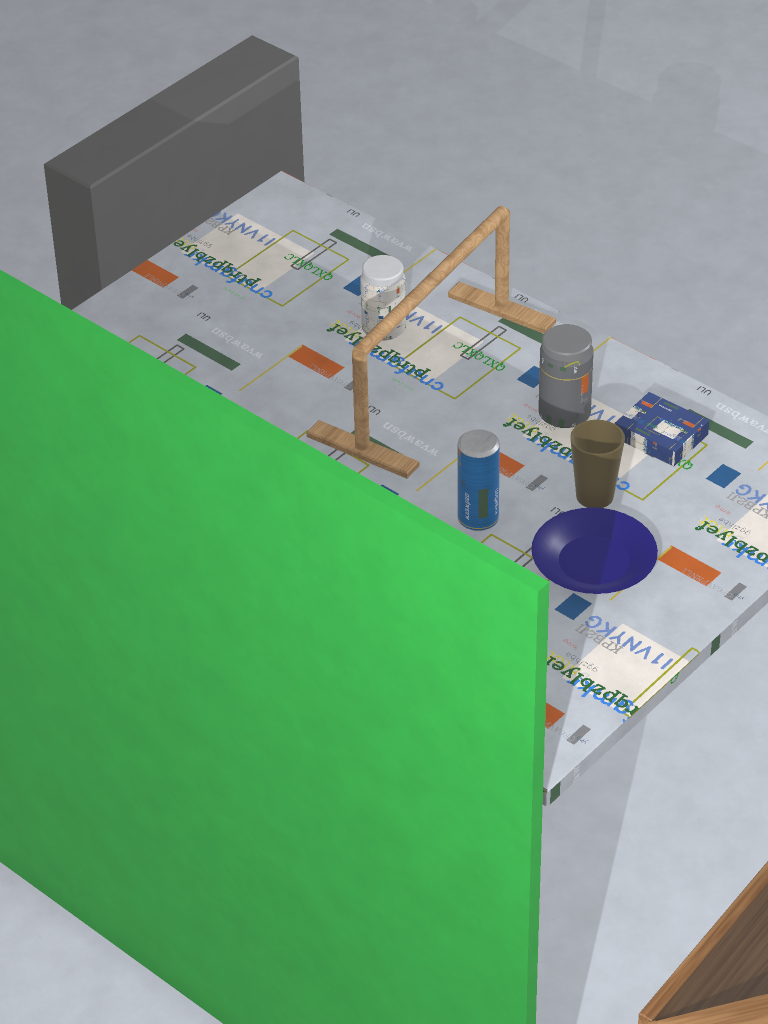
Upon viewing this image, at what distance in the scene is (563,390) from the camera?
3.598m

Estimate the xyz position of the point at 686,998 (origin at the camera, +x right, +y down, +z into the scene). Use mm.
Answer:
(278, 447, 2501)

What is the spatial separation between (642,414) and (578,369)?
11.6 centimetres

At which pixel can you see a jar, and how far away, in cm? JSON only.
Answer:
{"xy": [565, 376], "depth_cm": 358.1}

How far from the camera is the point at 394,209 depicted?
549.8 cm

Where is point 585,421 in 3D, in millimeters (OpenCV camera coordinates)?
(259, -116, 3503)

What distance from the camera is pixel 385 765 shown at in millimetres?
3306

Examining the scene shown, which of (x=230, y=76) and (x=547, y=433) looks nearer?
(x=547, y=433)

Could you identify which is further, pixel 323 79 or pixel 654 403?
pixel 323 79

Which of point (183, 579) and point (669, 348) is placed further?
point (669, 348)

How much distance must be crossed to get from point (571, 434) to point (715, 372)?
166.7cm

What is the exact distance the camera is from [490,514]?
11.433ft

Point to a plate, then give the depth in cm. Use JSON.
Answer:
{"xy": [594, 550], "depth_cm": 346.7}

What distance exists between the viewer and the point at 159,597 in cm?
346.2

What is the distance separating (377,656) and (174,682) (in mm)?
458

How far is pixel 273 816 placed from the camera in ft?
11.705

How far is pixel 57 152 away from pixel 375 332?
7.575 feet

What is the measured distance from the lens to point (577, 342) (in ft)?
11.735

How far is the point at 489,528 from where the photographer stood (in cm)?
350.0
